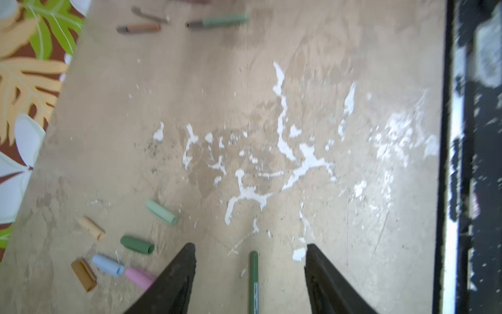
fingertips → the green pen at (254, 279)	144 millimetres
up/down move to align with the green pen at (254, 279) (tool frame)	down 129 millimetres
